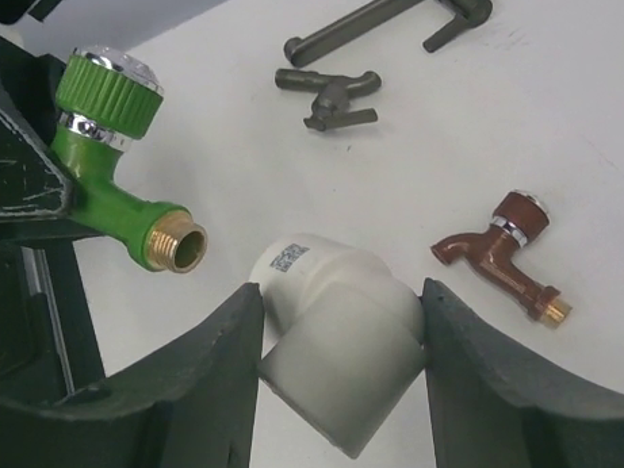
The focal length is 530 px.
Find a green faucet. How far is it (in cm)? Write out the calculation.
Position in the image: (108, 94)
Opposite edges: (85, 49), (151, 269)
Apparent size = √((151 - 85)² + (269 - 49)²) = 230 px
Actual size ≈ 9.0 cm
Distance from the camera = focal length · actual size / apparent size = 530 · 9.0 / 230 = 20.7 cm
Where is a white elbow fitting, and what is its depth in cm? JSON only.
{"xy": [345, 357], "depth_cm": 12.3}
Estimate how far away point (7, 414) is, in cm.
4.0
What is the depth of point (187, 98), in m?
0.563
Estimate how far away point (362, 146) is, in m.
0.486
